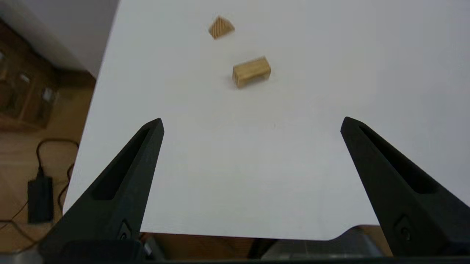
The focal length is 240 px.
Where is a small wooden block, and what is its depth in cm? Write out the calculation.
Position in the image: (253, 70)
Edges: (232, 78), (269, 66)
Size in pixels = √((269 − 232)² + (78 − 66)²) = 39 px
Real size ≈ 6.6 cm
Distance from the camera = focal length × real size / size in pixels = 240 × 6.6 / 39 = 40.6 cm
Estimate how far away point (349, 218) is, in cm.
36.3
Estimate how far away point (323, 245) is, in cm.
35.6
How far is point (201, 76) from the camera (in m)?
0.423
